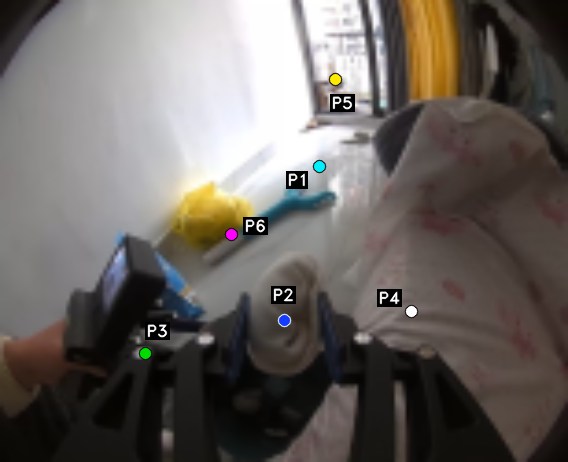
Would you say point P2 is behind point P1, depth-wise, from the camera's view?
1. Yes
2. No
2. No
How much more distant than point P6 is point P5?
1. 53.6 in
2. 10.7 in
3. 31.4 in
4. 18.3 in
1. 53.6 in
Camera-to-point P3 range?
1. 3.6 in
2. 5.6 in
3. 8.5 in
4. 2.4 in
4. 2.4 in
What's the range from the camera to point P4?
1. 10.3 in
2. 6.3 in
2. 6.3 in
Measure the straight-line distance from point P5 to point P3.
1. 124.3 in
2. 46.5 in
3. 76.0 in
1. 124.3 in
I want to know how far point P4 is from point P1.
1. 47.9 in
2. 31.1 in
1. 47.9 in
